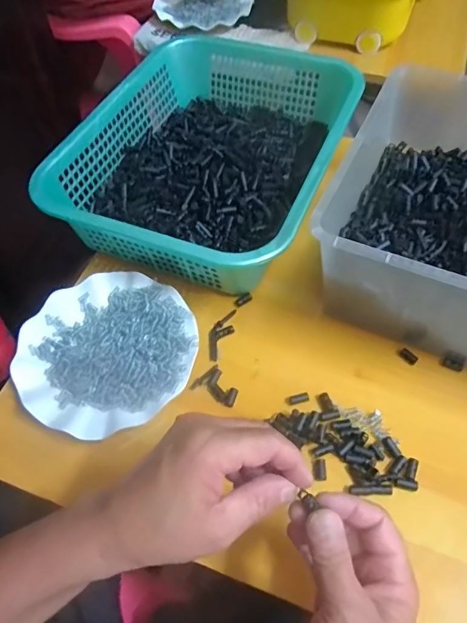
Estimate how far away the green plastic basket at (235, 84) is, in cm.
59.4
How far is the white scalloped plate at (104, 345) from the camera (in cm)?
48.0
